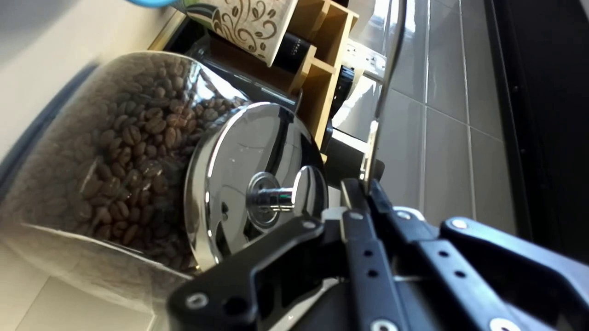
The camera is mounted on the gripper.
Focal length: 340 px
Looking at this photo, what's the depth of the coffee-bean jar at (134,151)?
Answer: 18.1 cm.
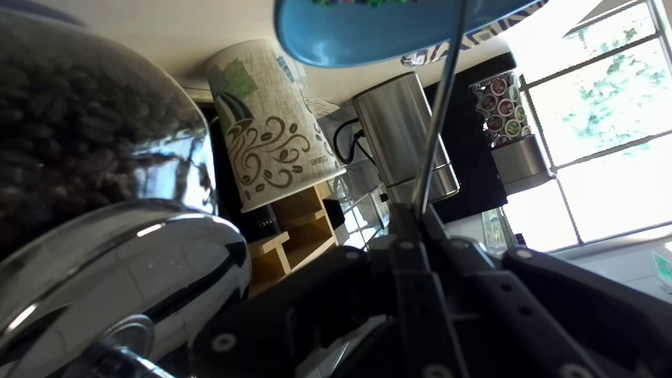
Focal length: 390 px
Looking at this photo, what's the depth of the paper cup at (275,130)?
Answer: 27.1 cm.
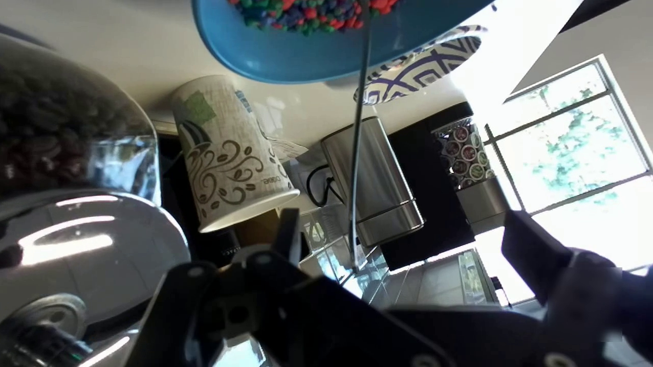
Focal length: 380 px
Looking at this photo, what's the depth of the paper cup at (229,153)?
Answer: 28.9 cm.
